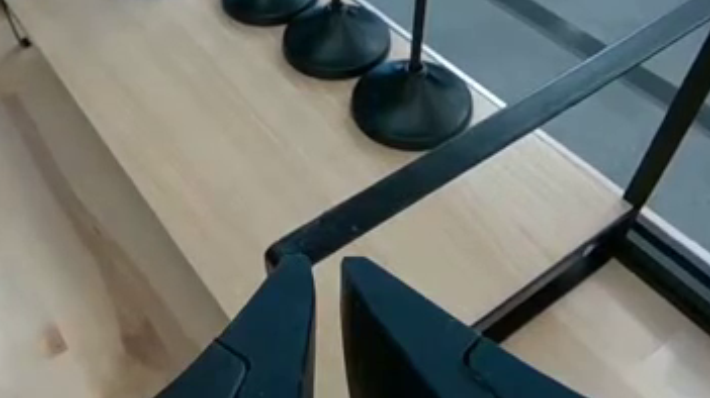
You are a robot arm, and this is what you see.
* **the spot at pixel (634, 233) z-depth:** 36.4cm
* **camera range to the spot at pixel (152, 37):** 43.0cm
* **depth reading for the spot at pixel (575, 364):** 33.6cm
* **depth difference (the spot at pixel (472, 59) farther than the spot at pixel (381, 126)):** 141.4cm
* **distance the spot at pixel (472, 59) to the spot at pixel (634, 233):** 147.8cm
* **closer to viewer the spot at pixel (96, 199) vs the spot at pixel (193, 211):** The spot at pixel (193, 211)
